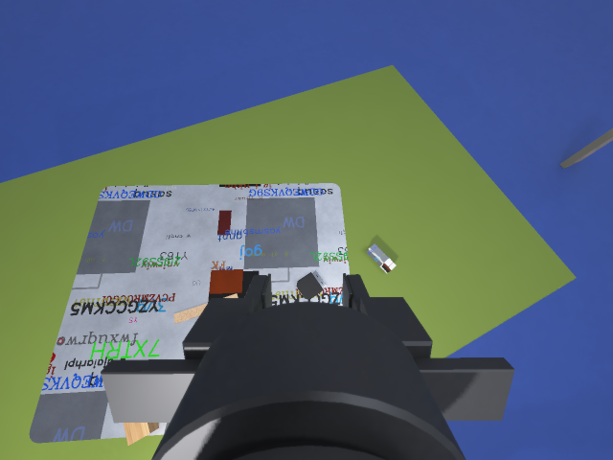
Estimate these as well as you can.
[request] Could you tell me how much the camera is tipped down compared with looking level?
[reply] ~66°
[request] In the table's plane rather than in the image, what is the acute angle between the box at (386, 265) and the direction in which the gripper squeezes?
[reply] ~50°
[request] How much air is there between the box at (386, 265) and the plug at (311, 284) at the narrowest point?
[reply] ~10.0cm
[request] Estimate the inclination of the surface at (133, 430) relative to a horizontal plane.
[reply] ~0°
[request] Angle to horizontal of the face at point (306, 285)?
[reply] ~1°
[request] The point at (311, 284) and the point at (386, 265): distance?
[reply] ~13.5cm
